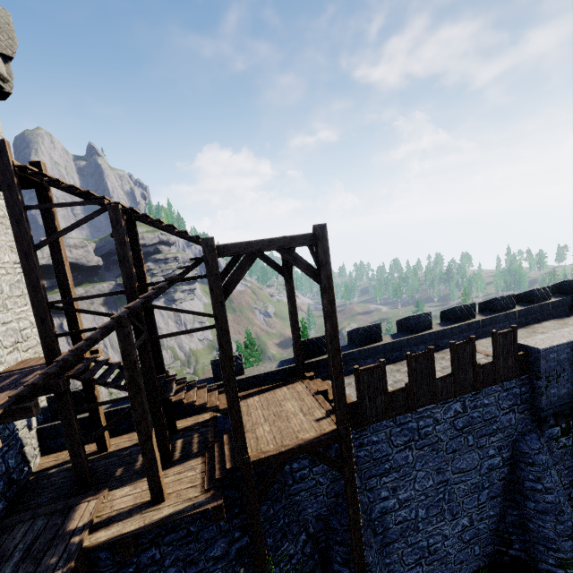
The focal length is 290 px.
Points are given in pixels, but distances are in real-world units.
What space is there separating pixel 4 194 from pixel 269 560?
1257cm

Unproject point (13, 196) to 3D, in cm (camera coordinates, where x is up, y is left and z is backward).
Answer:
(235, 713, -750)

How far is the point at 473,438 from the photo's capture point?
1136 centimetres

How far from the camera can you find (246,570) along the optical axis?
821cm

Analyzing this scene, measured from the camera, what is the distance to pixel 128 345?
7016mm

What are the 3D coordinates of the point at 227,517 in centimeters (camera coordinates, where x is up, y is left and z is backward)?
(-654, 166, -813)

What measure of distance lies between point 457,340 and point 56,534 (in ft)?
56.2

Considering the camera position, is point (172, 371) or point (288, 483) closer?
point (288, 483)

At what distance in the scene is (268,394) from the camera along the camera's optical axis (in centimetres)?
1130

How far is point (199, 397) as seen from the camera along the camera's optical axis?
32.1 ft

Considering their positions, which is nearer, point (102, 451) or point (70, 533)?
point (70, 533)

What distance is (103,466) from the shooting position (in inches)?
371

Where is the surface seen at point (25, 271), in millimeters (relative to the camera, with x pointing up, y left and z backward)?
(397, 7017, -7703)

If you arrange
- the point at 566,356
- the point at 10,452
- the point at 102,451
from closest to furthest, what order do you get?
the point at 10,452
the point at 102,451
the point at 566,356

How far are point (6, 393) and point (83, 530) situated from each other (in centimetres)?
389

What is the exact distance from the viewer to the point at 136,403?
23.7ft

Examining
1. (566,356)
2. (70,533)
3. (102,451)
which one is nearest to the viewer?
(70,533)

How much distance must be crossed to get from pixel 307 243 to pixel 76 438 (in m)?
8.74

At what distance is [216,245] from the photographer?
7004 millimetres

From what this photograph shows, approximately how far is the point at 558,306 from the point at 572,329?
5979mm

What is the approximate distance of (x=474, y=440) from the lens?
37.4ft

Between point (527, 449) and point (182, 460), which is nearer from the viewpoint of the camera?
point (182, 460)

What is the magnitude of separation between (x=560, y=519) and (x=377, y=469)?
7868 millimetres
